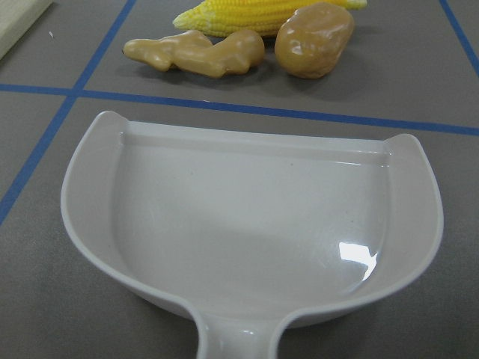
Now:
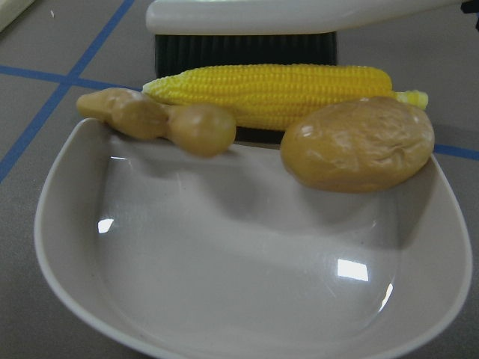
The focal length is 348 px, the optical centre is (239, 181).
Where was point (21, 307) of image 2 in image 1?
[56, 293]
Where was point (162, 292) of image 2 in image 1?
[183, 268]
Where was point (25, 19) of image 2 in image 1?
[26, 41]
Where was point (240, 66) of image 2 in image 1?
moved
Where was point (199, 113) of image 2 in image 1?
moved
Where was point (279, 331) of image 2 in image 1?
[292, 291]
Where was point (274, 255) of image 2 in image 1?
[280, 228]
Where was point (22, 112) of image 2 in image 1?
[34, 124]
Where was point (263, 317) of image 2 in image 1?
[276, 281]
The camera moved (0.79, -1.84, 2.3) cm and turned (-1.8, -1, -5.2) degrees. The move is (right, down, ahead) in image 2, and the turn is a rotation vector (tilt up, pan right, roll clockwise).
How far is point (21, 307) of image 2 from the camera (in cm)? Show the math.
Same point in image 1: (56, 293)
Lens distortion: small
Without the rotation = (56, 293) rotated by (1.8, 1, 5.2) degrees = (57, 264)
Shift in y = 264 - 307 = -43 px
Pixels from centre = 264 - 181 = 83 px
Depth = (focal length × move down - pixels from centre × move ahead) / shift = (348 × (-1.84) - 83 × 2.3) / (-43) = (-640.32 - 190.9) / (-43) = -831.22 / (-43) = 19.3 cm
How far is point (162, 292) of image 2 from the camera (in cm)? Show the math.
Same point in image 1: (183, 268)
Lens distortion: small
Without the rotation = (183, 268) rotated by (1.8, 1, 5.2) degrees = (183, 251)
Shift in y = 251 - 292 = -41 px
Pixels from centre = 251 - 181 = 70 px
Depth = (focal length × move down - pixels from centre × move ahead) / shift = (348 × (-1.84) - 70 × 2.3) / (-41) = (-640.32 - 161) / (-41) = -801.32 / (-41) = 19.5 cm
